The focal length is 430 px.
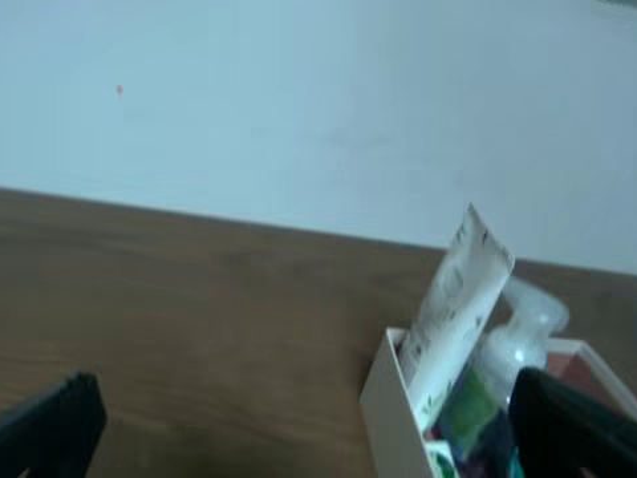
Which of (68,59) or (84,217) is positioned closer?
(68,59)

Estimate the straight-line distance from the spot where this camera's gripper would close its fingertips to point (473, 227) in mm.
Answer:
230

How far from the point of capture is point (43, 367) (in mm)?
366

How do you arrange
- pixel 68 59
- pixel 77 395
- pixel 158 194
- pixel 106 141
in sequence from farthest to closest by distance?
pixel 158 194, pixel 106 141, pixel 68 59, pixel 77 395

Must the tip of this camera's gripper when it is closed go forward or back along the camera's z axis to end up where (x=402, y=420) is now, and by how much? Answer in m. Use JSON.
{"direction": "forward", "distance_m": 0.209}

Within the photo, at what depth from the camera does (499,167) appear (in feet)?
1.995

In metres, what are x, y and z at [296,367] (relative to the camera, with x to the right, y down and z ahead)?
(-0.022, 0.127, 0.425)

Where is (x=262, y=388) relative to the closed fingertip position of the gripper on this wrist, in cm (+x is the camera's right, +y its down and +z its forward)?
(-4.7, 10.4, 30.1)

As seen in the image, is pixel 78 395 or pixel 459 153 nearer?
pixel 78 395

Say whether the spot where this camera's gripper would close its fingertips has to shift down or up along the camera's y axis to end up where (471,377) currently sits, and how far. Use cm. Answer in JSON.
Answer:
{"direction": "down", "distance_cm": 7.1}

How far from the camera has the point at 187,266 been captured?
526 mm

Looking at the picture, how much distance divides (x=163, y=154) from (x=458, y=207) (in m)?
0.426

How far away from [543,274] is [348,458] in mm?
467

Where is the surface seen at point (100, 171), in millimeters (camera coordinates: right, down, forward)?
(-307, -94, 587)

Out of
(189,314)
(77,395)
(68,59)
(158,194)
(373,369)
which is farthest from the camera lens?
(158,194)

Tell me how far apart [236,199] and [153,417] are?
339mm

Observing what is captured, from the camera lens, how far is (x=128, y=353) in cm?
39.7

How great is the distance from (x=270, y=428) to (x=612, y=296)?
561 mm

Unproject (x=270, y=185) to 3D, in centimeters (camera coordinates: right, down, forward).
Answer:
(-7.0, -7.6, 60.9)

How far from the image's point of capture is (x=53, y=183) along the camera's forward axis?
1.951 ft

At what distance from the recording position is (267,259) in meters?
0.569

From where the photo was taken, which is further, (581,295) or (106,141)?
(581,295)

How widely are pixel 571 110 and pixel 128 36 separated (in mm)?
560

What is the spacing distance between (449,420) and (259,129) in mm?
403

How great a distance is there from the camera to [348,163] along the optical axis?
0.596m

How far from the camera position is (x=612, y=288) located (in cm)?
67.7

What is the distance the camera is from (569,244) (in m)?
0.687
